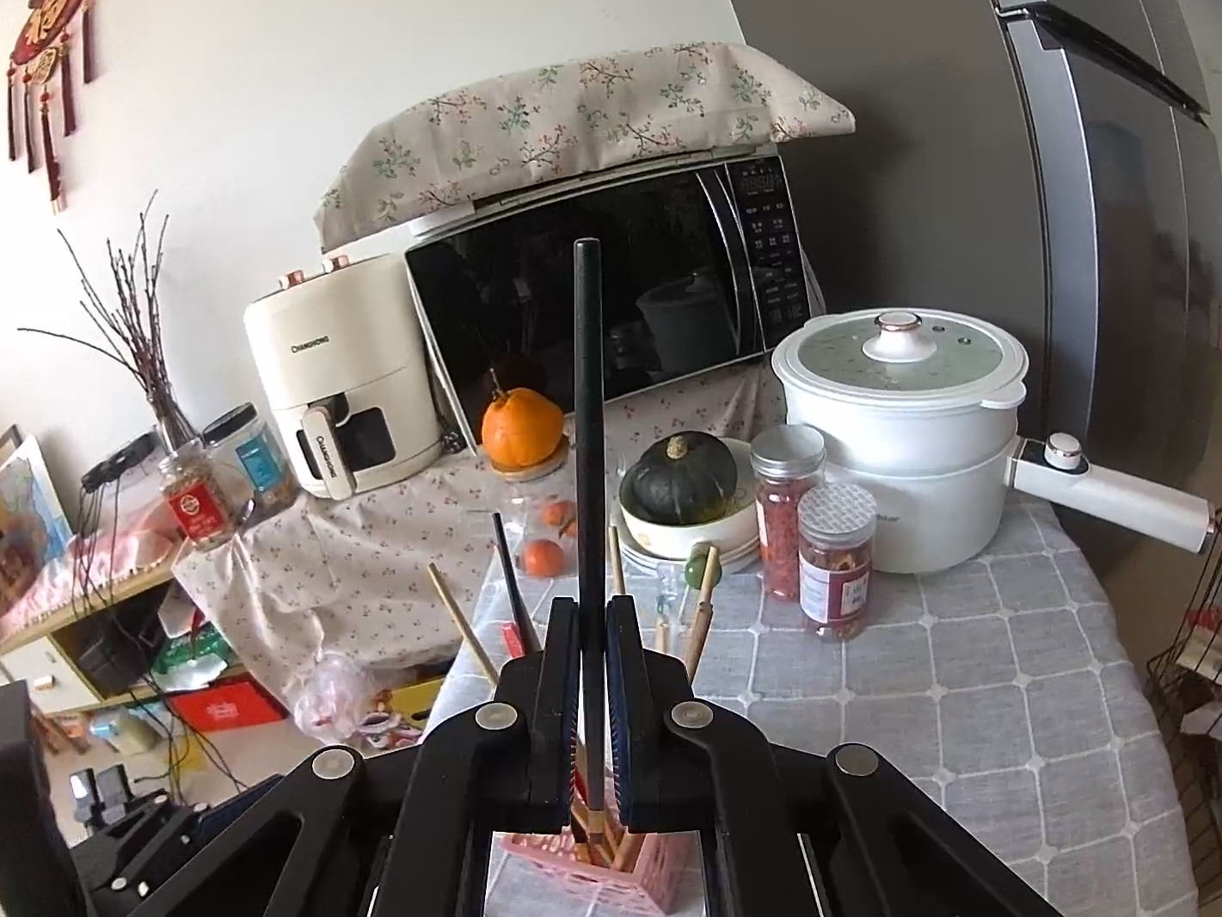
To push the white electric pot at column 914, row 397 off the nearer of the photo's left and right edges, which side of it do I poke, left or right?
Left
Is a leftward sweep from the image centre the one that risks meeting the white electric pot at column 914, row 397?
No
